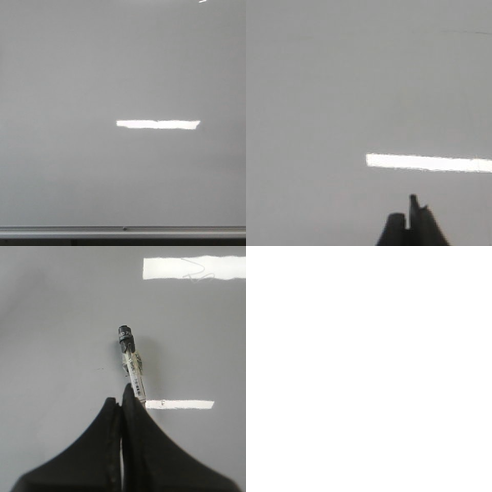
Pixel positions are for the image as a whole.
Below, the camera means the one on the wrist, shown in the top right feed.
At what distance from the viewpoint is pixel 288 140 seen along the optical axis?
366 millimetres

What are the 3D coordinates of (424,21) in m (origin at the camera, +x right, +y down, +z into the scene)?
(0.051, -0.093, 0.378)

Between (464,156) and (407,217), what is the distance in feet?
0.237

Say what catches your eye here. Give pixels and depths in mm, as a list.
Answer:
- whiteboard [266,64]: 382 mm

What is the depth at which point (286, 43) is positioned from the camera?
1.262 feet

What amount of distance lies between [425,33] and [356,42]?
6.4 cm

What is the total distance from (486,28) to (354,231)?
0.215 metres

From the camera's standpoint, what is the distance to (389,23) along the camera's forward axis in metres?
0.380

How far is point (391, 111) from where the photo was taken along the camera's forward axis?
36.3cm

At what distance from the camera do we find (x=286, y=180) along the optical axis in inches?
14.15

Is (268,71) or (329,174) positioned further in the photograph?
(268,71)

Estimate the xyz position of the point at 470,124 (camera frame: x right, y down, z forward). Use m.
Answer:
(0.089, 0.001, 0.355)

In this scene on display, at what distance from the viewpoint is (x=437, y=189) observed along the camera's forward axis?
0.346 m

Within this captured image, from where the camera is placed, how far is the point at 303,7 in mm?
391

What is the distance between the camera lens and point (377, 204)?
348mm

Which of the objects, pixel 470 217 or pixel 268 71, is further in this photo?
pixel 268 71

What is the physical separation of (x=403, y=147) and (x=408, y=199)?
0.045 m
